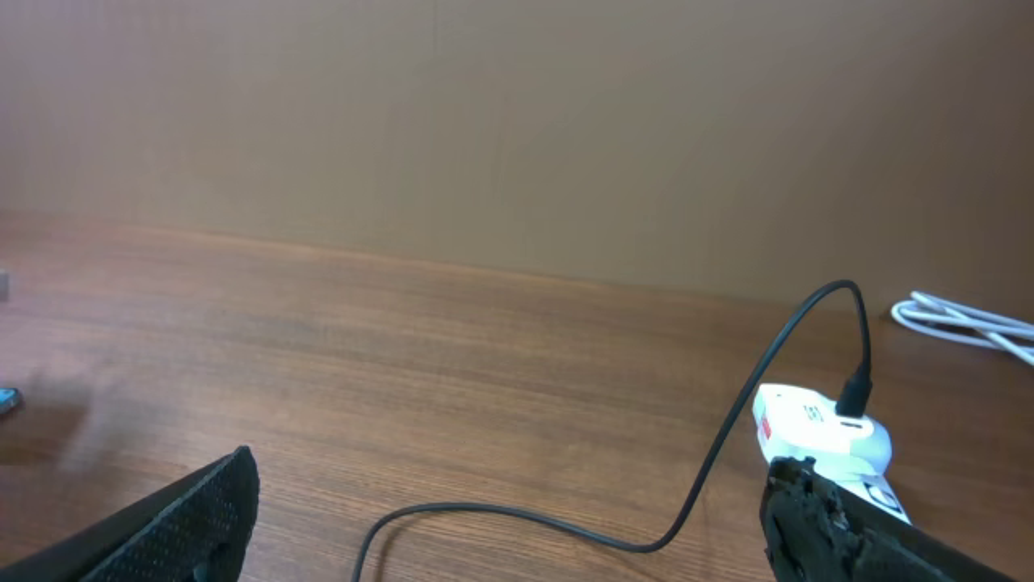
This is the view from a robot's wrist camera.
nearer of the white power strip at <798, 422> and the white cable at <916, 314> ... the white power strip
